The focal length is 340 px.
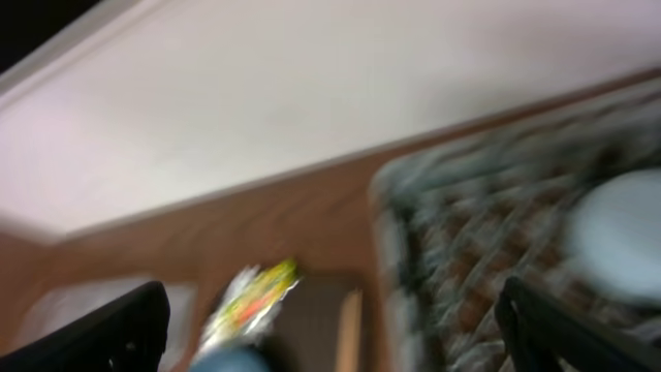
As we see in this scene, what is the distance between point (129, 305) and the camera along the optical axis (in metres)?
0.078

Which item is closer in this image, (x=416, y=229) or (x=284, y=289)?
(x=416, y=229)

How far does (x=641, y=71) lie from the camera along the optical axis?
0.428 metres

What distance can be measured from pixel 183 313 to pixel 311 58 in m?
0.504

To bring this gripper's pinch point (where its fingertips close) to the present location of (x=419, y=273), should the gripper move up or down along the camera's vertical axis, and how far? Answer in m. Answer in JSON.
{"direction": "down", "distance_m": 0.080}

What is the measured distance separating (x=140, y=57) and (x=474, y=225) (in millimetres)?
493

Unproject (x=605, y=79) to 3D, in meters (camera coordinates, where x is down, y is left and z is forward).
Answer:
(-0.140, -0.370, 0.441)

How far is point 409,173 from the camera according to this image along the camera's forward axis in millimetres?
450

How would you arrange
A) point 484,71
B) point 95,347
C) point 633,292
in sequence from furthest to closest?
point 484,71 → point 633,292 → point 95,347

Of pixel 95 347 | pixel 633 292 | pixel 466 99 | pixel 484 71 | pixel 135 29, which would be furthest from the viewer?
pixel 466 99

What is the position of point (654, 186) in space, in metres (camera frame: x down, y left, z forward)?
(0.002, -0.290, 0.294)

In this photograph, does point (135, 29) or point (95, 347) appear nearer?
point (95, 347)

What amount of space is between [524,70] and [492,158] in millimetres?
127

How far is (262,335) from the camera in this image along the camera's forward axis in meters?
0.519

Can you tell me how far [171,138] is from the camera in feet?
1.919

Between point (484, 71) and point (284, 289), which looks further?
point (284, 289)

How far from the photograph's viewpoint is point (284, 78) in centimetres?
46.3

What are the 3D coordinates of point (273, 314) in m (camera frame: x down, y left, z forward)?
(0.204, 0.085, 0.525)

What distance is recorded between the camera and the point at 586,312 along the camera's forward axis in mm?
345

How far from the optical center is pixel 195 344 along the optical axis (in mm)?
576

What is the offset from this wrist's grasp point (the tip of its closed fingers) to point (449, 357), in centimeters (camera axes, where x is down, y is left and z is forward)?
(16.2, -14.0, 28.5)

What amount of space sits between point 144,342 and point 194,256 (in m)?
0.646

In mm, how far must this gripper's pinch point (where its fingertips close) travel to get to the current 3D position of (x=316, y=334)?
426

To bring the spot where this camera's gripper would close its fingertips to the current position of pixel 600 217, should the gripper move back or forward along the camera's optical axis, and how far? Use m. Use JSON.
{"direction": "forward", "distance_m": 0.209}

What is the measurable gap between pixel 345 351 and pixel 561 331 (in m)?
0.425

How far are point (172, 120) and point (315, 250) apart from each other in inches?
12.41

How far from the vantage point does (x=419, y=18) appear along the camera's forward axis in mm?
381
